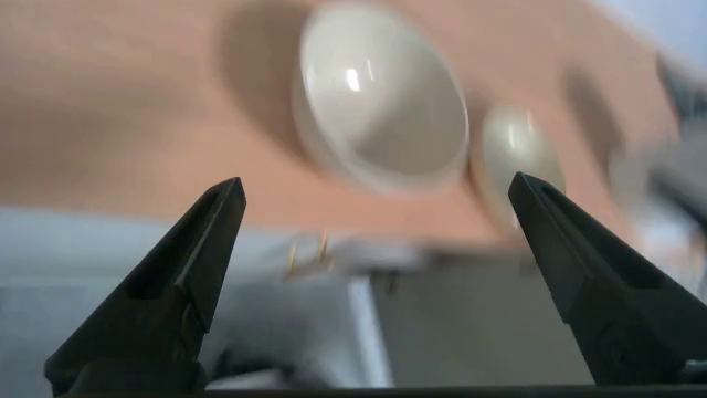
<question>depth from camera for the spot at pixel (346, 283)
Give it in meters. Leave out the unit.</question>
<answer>1.129</answer>
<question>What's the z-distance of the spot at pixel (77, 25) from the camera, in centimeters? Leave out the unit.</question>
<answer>23.7</answer>
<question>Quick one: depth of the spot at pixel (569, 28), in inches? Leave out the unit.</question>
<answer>24.2</answer>
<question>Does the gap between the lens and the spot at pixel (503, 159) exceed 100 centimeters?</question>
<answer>nope</answer>
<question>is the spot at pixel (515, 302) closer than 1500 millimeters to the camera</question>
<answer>yep</answer>
